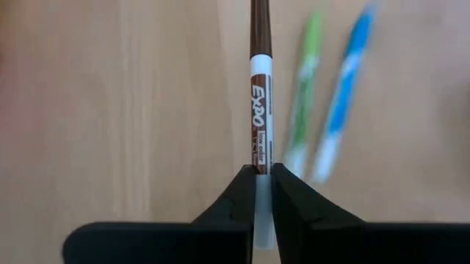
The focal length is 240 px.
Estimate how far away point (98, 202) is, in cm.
12.0
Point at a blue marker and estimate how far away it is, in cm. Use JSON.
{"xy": [343, 103], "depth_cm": 14.7}
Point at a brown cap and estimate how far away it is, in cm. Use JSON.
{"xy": [261, 31], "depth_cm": 11.0}
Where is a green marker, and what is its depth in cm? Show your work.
Position in the image: (302, 110)
Edge pixels: (294, 92), (313, 95)
Apparent span = √((313 - 294)² + (95 - 92)²) = 19 px
True span ≈ 1.2 cm
Depth = focal length · true span / apparent span = 240 · 1.2 / 19 = 15.2 cm
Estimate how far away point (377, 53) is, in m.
0.172
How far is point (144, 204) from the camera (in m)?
0.122
